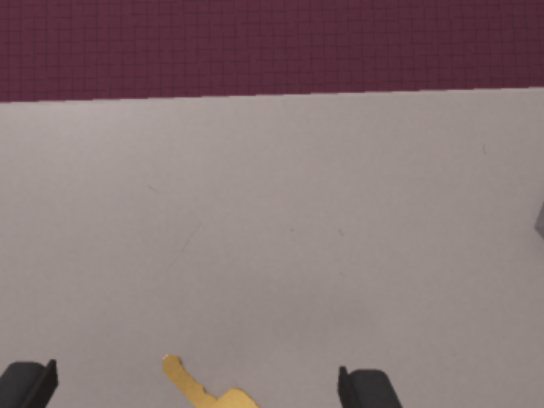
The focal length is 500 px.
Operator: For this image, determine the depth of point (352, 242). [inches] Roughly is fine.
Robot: 7 in
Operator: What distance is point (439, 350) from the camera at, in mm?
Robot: 187 mm
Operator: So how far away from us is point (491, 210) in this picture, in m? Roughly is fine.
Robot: 0.19 m
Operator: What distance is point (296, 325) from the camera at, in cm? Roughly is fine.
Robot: 18 cm
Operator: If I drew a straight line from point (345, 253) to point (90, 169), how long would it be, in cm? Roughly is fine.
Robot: 10 cm
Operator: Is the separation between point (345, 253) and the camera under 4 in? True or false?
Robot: false
